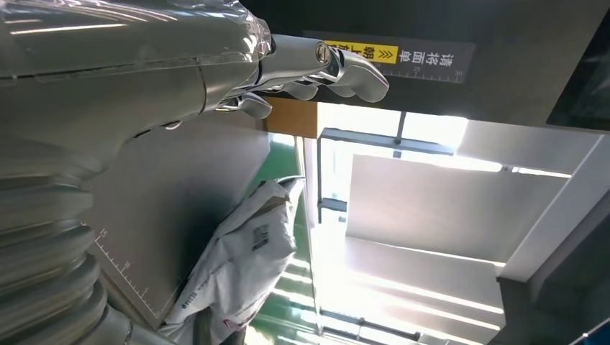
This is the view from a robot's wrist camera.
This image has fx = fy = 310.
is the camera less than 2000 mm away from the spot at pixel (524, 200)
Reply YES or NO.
NO
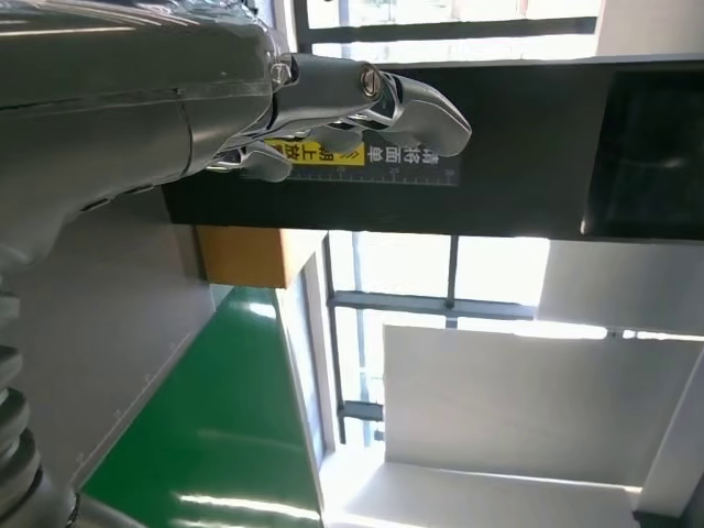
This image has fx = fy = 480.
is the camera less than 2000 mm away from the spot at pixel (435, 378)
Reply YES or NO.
NO
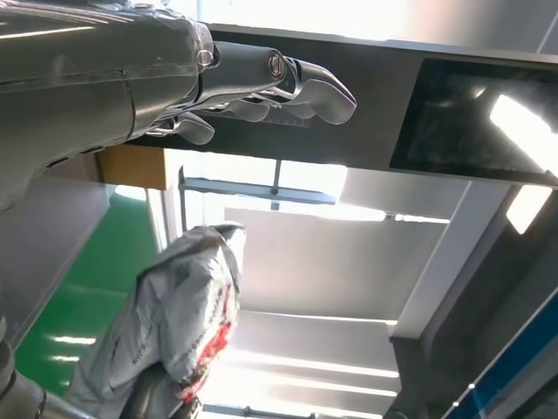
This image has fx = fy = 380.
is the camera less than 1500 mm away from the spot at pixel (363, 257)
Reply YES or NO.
NO
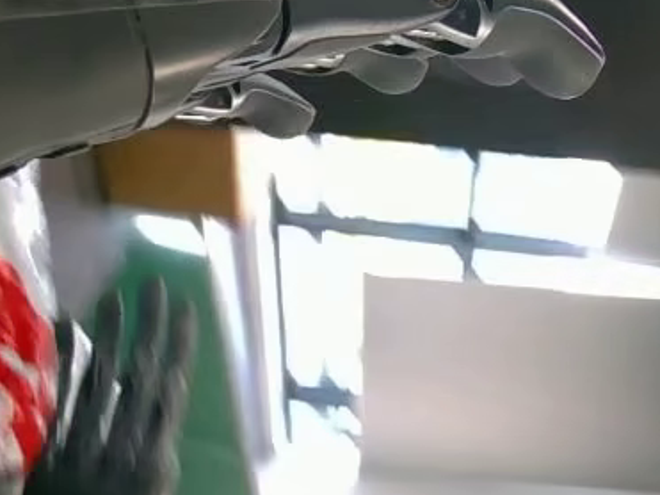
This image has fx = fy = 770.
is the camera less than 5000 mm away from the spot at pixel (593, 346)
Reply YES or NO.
YES
